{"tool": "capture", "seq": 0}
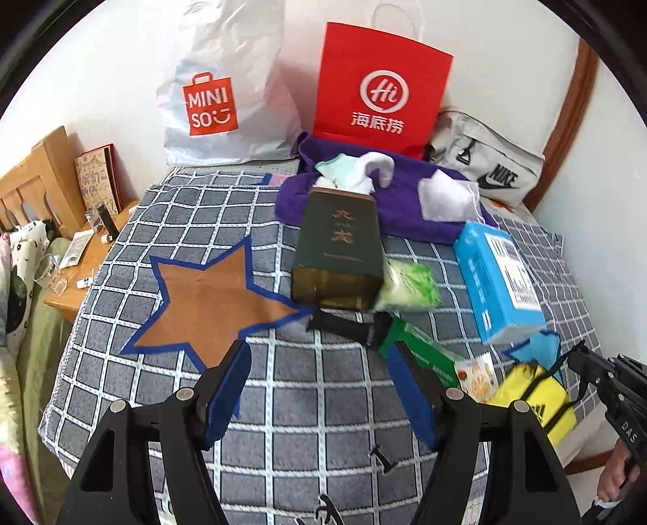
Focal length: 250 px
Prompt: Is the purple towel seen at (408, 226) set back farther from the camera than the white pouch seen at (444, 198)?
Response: Nope.

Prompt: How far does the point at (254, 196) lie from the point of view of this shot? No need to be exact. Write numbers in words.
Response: Thirty-four centimetres.

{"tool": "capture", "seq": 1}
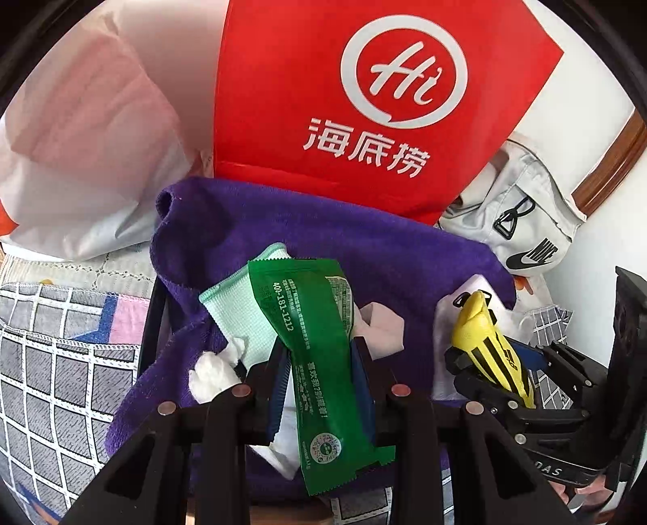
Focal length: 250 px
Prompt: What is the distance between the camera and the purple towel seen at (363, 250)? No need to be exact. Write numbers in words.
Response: Twenty-two centimetres.

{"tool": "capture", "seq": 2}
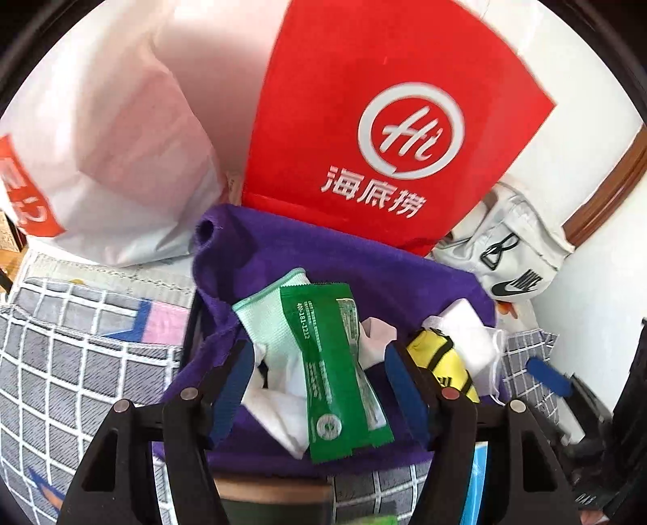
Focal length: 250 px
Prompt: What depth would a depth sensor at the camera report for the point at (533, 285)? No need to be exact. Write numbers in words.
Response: Thirty-one centimetres.

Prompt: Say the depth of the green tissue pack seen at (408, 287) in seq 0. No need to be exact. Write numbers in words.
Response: Twenty-five centimetres.

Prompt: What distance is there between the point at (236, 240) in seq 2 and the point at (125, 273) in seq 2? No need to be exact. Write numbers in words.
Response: Eleven centimetres.

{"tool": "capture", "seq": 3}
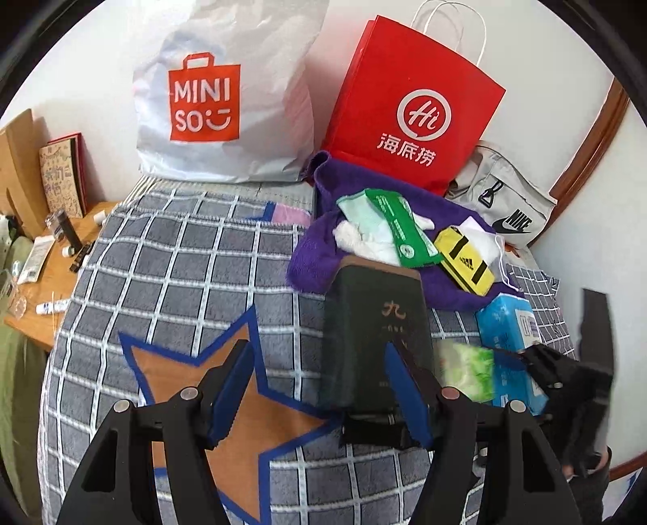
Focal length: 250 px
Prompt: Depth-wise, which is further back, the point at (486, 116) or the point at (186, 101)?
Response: The point at (486, 116).

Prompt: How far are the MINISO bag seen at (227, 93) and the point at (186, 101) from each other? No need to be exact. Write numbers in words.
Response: Five centimetres.

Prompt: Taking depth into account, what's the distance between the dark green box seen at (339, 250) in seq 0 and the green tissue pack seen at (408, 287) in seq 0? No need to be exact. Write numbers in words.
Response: Nine centimetres.

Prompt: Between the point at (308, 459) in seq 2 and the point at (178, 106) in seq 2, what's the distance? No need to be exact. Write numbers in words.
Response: Twenty-five centimetres.

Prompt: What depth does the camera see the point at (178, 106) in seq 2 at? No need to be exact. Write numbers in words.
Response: Eleven centimetres.

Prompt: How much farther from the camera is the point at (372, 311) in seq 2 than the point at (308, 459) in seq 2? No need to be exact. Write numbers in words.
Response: Eleven centimetres.

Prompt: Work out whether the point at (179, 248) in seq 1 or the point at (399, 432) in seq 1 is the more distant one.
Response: The point at (179, 248) in seq 1.

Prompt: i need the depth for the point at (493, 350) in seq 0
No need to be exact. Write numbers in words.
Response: Twenty-four centimetres.

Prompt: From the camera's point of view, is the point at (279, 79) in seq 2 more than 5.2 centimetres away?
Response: Yep.

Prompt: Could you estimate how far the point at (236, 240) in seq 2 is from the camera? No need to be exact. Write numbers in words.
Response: Twenty centimetres.

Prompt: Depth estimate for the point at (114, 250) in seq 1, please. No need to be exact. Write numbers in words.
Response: Fourteen centimetres.

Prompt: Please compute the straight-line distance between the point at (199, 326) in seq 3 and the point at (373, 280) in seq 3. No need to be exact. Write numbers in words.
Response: Fifteen centimetres.

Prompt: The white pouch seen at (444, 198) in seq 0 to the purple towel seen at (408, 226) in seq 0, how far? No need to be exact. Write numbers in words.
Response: Thirteen centimetres.

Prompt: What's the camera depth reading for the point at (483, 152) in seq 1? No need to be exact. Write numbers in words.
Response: Sixteen centimetres.

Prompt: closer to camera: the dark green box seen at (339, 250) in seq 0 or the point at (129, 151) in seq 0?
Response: The dark green box seen at (339, 250) in seq 0.

